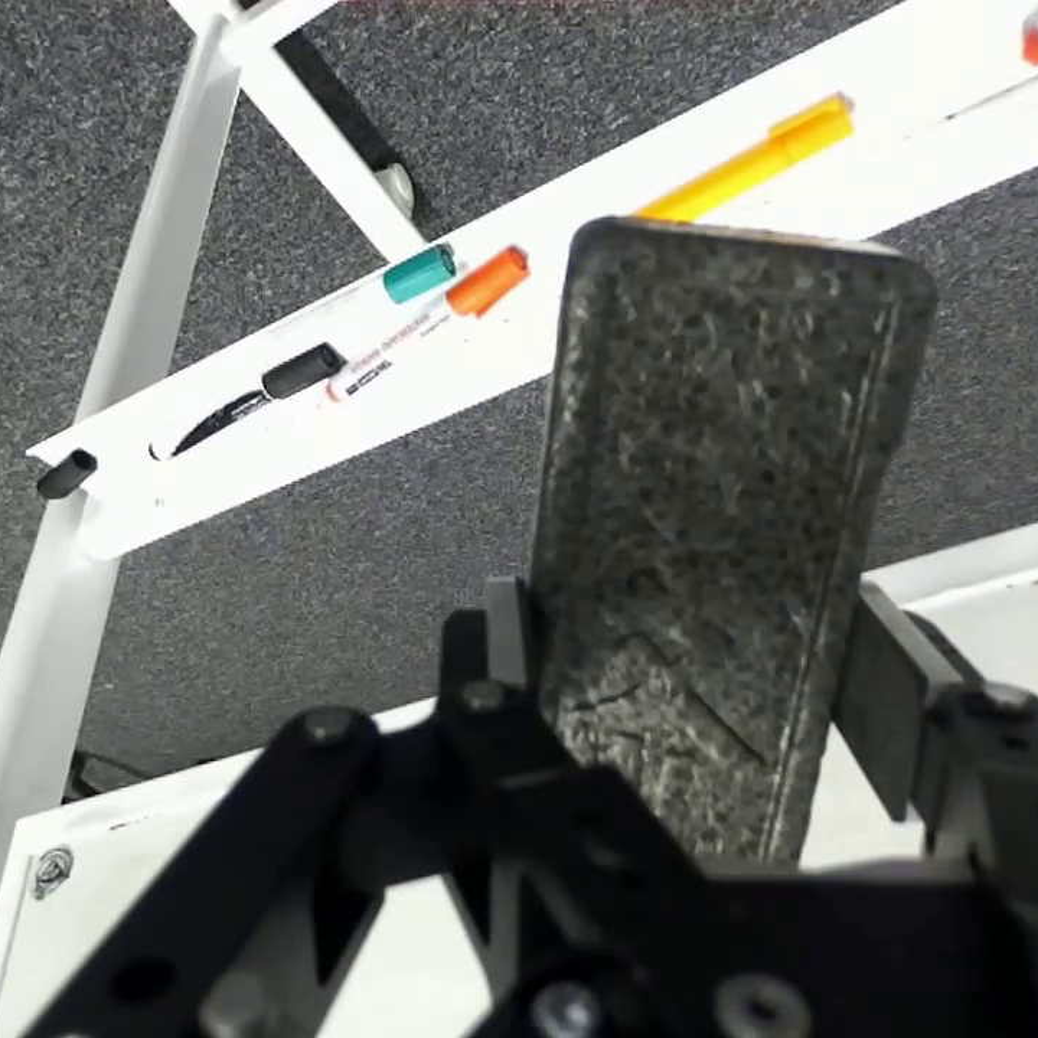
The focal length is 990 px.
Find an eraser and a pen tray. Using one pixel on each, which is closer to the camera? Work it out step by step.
Eraser: at (714, 475), depth ~ 15.2 cm
Pen tray: at (227, 470), depth ~ 59.9 cm
Compare the depths: 15.2 < 59.9
Closer to the camera: eraser
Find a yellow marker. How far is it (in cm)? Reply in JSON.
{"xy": [753, 160], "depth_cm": 44.8}
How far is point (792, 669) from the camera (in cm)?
15.6
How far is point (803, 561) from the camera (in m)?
0.15
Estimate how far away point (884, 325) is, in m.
0.14
